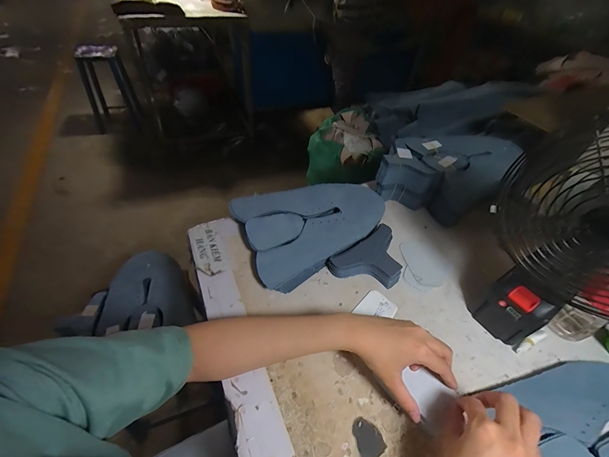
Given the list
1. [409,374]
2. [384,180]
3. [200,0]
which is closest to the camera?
[409,374]

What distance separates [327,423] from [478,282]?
1.136 feet

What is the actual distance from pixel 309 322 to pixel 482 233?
41.6 centimetres

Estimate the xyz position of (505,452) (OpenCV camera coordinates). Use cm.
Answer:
(17.3, 19.2, 24.5)

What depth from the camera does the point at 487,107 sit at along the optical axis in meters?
1.132

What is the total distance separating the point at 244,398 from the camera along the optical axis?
360 millimetres

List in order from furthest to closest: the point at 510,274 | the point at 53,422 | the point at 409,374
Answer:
the point at 510,274 > the point at 409,374 > the point at 53,422

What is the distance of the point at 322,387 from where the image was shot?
14.90 inches

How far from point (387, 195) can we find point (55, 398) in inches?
23.30

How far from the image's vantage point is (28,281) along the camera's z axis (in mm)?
1579

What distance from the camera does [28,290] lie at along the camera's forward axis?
1.560 m

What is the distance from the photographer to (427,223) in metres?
0.604

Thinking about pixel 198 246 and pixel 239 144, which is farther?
pixel 239 144

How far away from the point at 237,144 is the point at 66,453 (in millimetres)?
2262

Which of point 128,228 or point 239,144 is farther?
point 239,144

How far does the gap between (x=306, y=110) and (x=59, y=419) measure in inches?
95.84

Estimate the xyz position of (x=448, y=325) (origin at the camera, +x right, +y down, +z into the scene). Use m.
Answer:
(0.226, 0.152, 0.450)

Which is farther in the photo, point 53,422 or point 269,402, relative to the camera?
point 269,402

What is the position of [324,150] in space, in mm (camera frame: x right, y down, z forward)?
(85, -328, 1205)

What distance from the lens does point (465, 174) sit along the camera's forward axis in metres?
0.559

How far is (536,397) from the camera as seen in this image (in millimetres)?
375

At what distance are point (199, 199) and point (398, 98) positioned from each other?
1.324 m

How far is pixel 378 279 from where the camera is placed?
487mm
